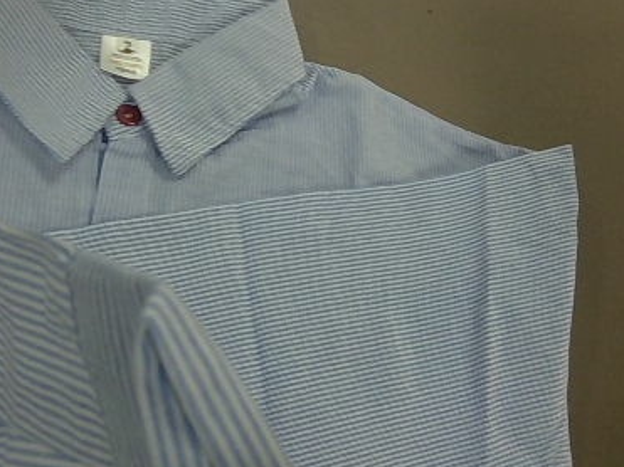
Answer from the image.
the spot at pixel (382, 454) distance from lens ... 388 mm
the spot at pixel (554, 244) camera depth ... 433 mm
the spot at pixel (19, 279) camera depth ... 228 mm
